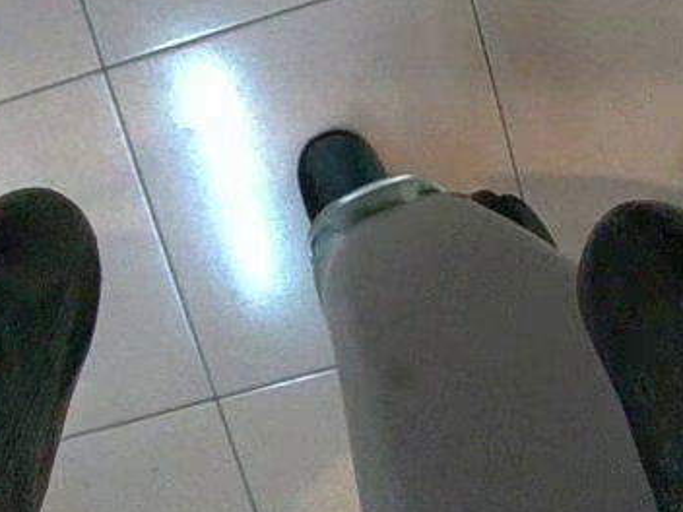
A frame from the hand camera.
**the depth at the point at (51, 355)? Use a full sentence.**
The point at (51, 355) sits 8.4 cm from the camera.

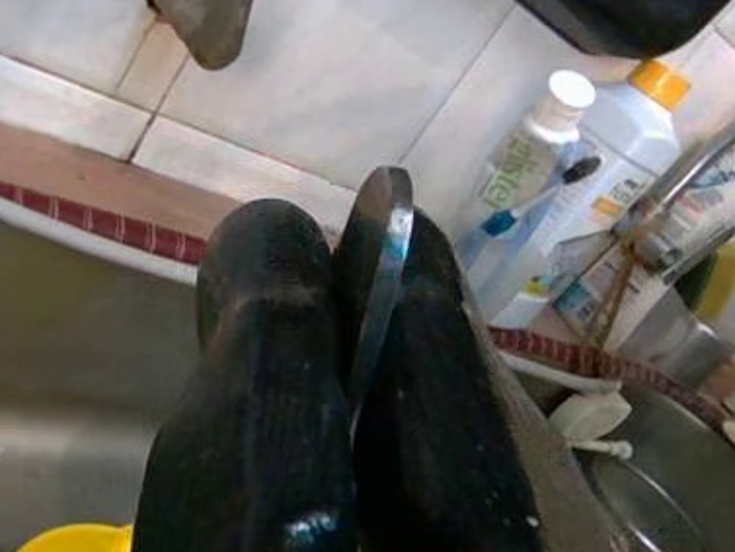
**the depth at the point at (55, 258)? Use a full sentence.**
The point at (55, 258) sits 37.6 cm from the camera.

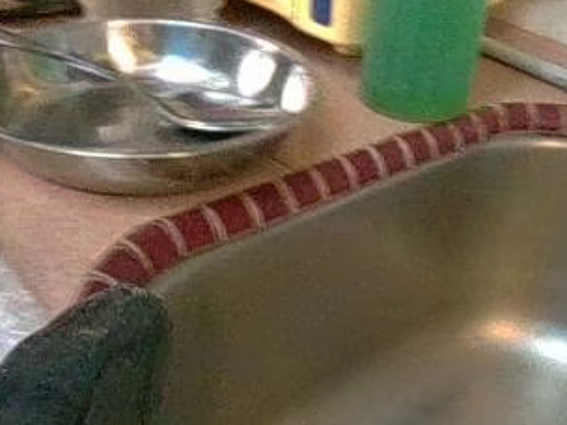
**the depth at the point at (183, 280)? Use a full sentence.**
The point at (183, 280) sits 30.0 cm from the camera.

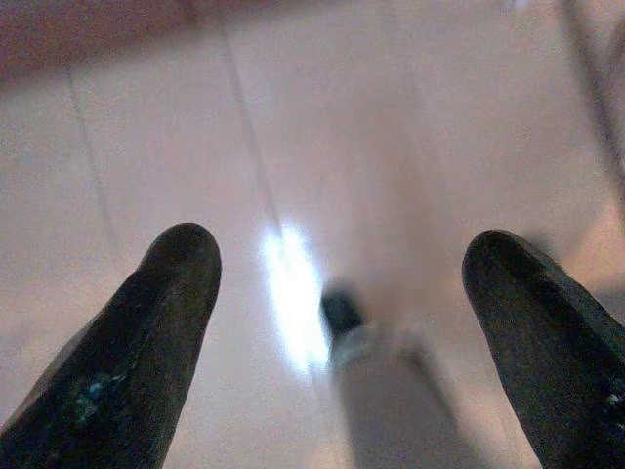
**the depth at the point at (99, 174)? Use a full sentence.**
The point at (99, 174) sits 70.9 cm from the camera.

